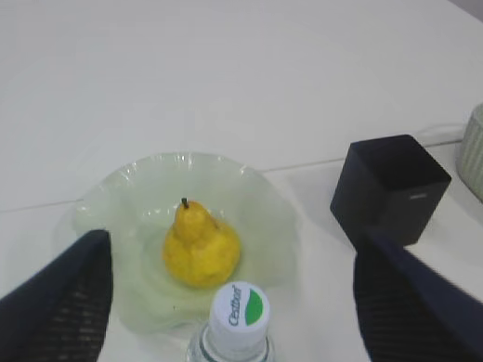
Q1. If the bottle @ [231, 348] is ranked as less distant from the camera than the yellow pear, is that ranking wrong or correct?
A1. correct

Q2. If a lamp at the camera lit two equally pale objects, which would get more light, the yellow pear or the bottle @ [231, 348]?
A2. the bottle

